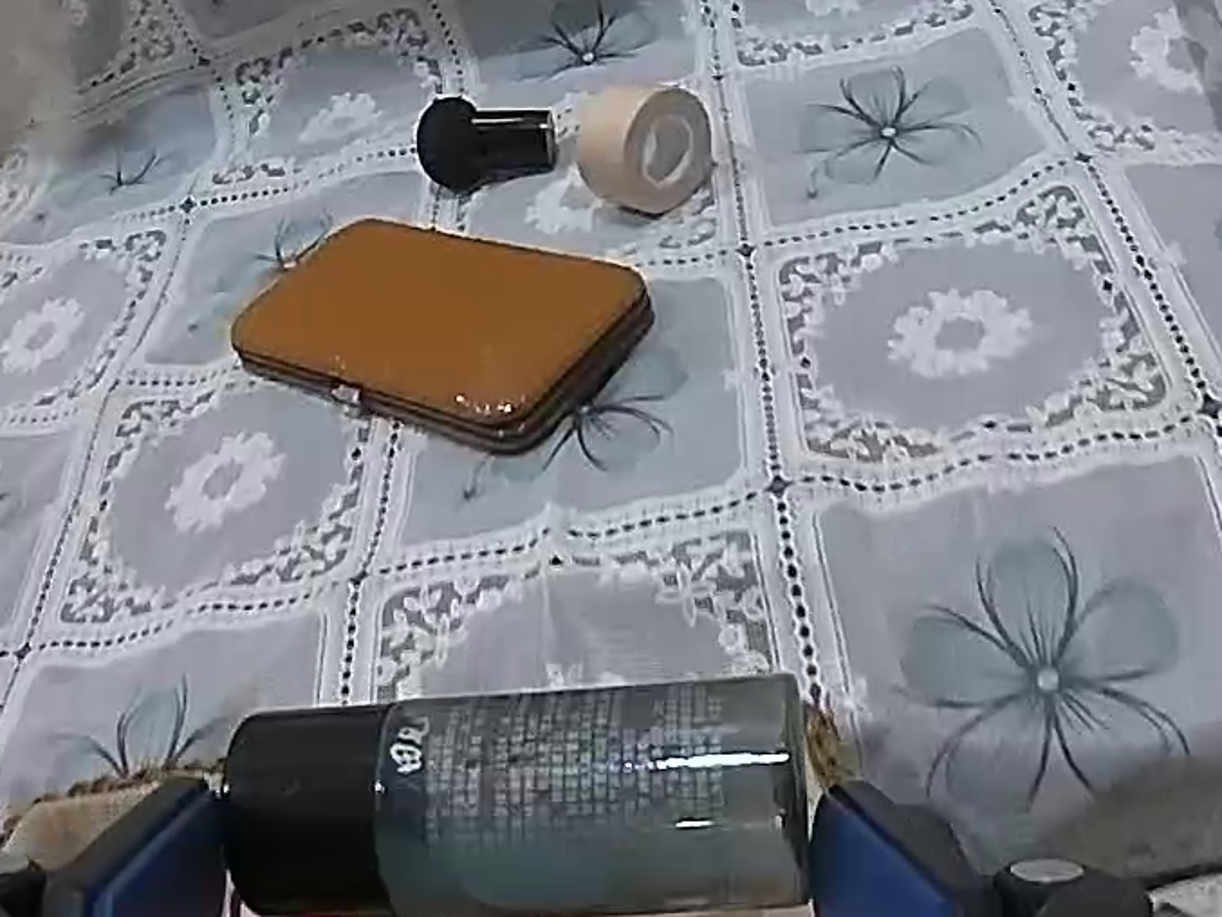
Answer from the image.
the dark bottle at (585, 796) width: 1 inch
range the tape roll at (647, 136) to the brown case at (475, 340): 4 inches
